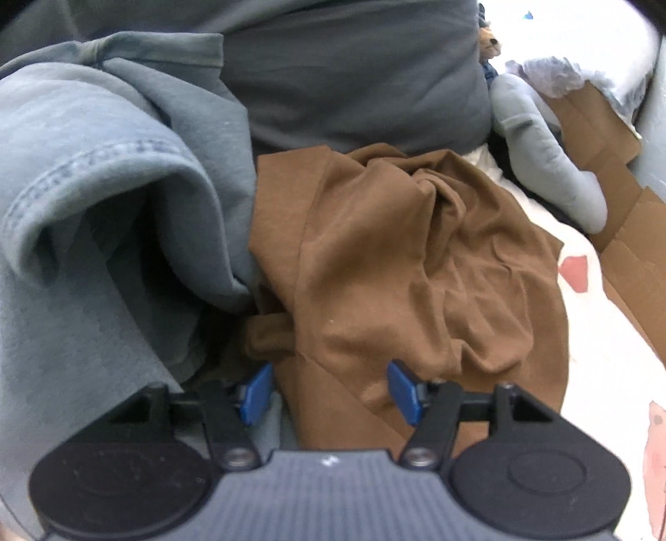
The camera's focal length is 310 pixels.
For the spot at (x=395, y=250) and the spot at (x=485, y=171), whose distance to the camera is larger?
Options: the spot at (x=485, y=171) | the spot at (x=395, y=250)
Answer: the spot at (x=485, y=171)
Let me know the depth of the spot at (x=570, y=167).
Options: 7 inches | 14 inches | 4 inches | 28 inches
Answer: 14 inches
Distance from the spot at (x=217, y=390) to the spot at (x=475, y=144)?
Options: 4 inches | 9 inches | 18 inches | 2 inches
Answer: 18 inches
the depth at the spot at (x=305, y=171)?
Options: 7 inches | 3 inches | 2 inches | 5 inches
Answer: 7 inches
